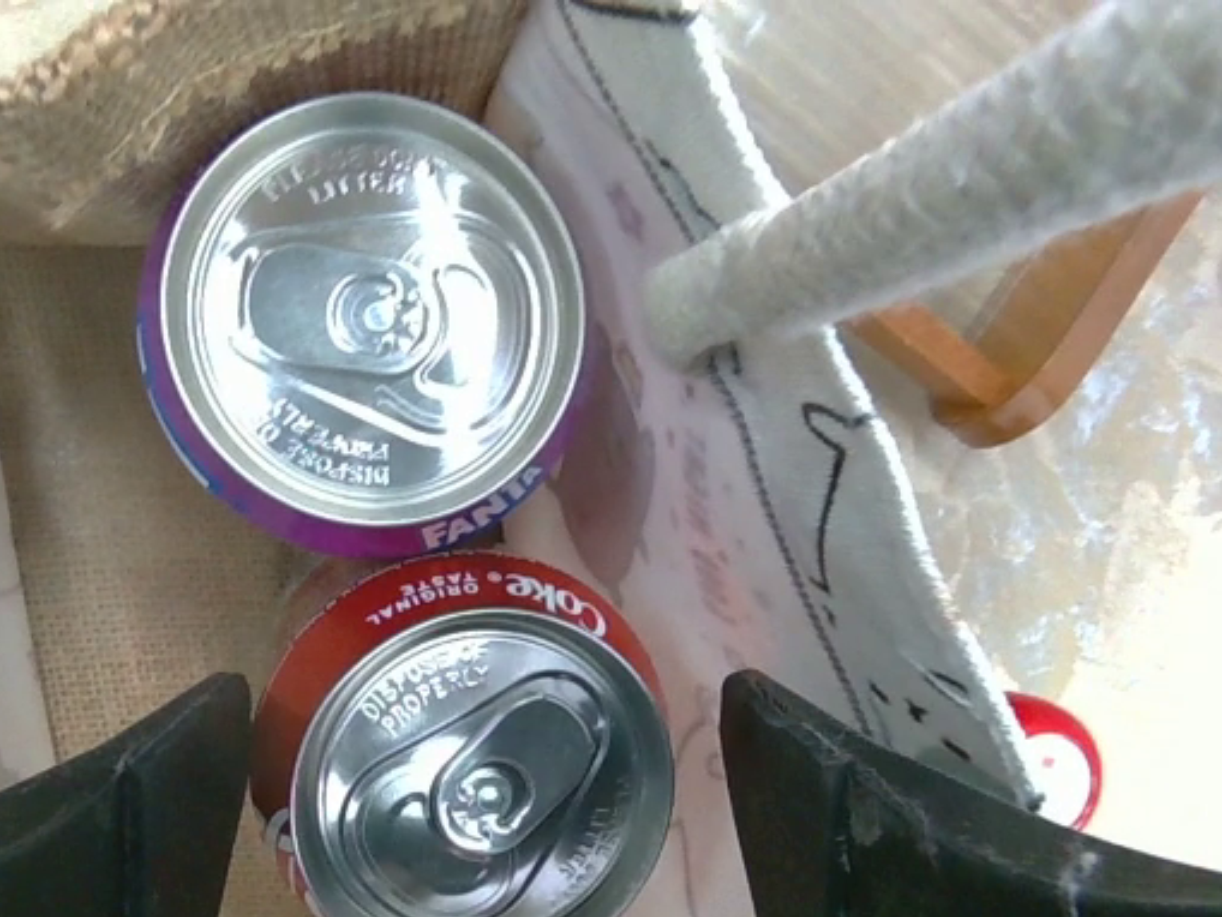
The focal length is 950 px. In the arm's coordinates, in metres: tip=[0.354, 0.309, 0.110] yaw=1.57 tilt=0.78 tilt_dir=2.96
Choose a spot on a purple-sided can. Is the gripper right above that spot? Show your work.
Purple-sided can: pixel (363, 310)
Spot straight below the gripper: (486, 689)
Gap right in the image ≈ -0.018 m
Gap up in the image ≈ 0.055 m
Image right, in the arm's axes = (cos(yaw), sin(yaw)) = (cos(1.57), sin(1.57)) = (0.001, 1.000)
Image up, in the arm's axes = (-sin(yaw), cos(yaw)) = (-1.000, 0.001)
Move = gap right × image right + gap up × image up = -0.018 × (0.001, 1.000) + 0.055 × (-1.000, 0.001) = (-0.055, -0.018) m
Target = tip + move = (0.354, 0.309) + (-0.055, -0.018) = (0.299, 0.291) m
Distance to move = √((-0.055)² + (-0.018)²) = 0.058 m
Lined up (within 0.02 m)? 0.058 ≥ 0.02, so no
